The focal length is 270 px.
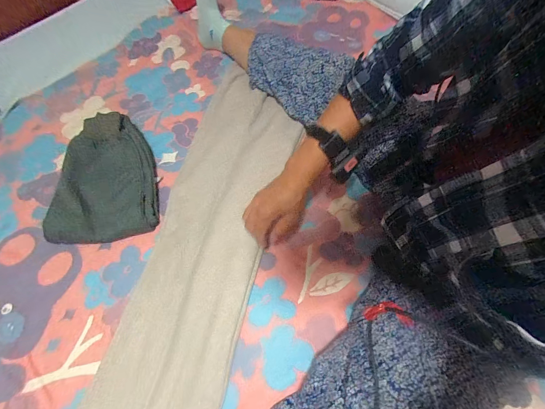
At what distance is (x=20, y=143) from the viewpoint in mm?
715

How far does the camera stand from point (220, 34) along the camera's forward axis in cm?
82.2

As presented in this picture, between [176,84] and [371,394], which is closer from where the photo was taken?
[371,394]

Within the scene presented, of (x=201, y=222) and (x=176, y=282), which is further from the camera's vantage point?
(x=201, y=222)

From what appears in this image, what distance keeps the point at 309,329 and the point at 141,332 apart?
0.974ft

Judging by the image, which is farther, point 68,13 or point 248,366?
point 68,13

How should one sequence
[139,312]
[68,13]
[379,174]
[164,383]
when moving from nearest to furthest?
1. [164,383]
2. [139,312]
3. [379,174]
4. [68,13]

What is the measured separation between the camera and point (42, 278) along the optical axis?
1.747ft

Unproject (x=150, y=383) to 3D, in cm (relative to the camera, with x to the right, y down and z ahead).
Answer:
(-20.0, 29.3, 43.0)

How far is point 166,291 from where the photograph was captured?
49.1 cm

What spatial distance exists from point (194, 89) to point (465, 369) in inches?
32.29

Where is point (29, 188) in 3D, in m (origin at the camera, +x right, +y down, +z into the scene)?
(-0.570, -0.037, 0.631)

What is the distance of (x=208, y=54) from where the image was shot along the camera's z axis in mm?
831

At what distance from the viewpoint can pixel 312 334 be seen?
0.457 m

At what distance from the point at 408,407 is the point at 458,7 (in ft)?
1.442

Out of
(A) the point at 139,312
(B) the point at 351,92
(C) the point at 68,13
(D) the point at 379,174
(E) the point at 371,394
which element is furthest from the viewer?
(C) the point at 68,13

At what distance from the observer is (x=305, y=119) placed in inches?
24.50

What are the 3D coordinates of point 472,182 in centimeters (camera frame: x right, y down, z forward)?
(16.8, -1.8, 22.3)

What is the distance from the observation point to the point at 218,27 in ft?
2.649

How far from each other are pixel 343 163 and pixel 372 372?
30.4 cm

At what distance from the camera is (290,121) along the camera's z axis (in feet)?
2.121

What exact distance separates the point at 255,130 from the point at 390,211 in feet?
1.194

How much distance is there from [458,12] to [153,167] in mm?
595
